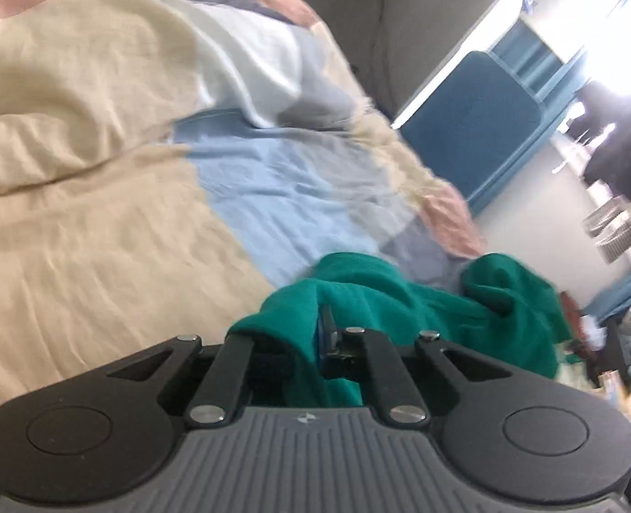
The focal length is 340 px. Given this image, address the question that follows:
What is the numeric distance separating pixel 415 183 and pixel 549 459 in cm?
57.2

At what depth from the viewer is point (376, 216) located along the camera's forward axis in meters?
0.440

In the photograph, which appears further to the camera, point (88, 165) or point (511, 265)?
point (511, 265)

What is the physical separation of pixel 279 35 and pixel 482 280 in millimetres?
402

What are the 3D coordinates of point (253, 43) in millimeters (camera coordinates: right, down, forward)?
(-64, -218, 302)

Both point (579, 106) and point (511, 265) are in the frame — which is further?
point (579, 106)

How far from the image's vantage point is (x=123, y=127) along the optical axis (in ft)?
0.790

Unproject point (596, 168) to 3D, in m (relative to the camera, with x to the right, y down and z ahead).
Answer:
(1.117, -0.325, 0.990)

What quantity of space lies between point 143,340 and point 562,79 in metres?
2.454

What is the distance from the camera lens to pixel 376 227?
1.398 feet

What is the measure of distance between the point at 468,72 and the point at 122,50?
4.315 feet

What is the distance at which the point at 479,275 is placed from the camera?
438 mm

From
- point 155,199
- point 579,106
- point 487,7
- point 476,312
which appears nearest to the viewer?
point 155,199

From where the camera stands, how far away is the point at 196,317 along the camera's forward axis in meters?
0.226

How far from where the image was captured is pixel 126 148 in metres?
0.257

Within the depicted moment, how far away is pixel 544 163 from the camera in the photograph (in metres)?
1.882

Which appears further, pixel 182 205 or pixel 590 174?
pixel 590 174

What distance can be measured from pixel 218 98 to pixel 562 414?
0.371 metres

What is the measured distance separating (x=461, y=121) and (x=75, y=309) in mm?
1370

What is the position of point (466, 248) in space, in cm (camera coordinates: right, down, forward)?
(24.6, -1.1, 52.7)

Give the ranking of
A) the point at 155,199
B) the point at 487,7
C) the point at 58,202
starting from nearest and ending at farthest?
1. the point at 58,202
2. the point at 155,199
3. the point at 487,7

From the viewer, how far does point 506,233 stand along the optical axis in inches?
85.79

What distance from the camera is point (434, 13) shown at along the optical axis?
1.061 meters
